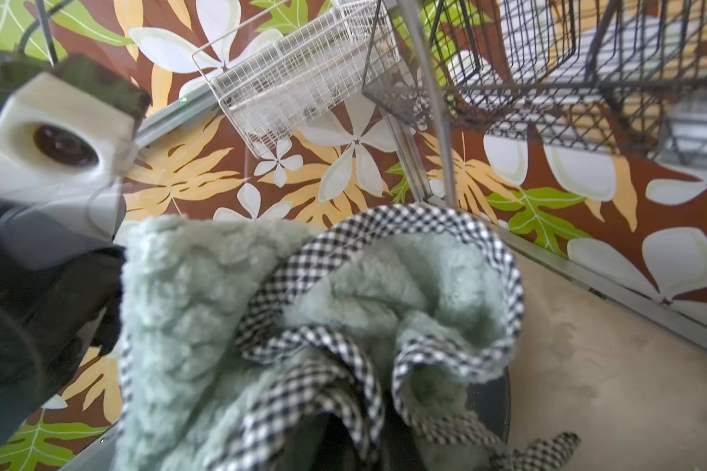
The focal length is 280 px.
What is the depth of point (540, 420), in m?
0.297
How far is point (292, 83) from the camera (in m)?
0.394
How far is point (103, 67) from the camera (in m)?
0.124
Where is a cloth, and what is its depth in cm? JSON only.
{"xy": [279, 322], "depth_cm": 7.6}
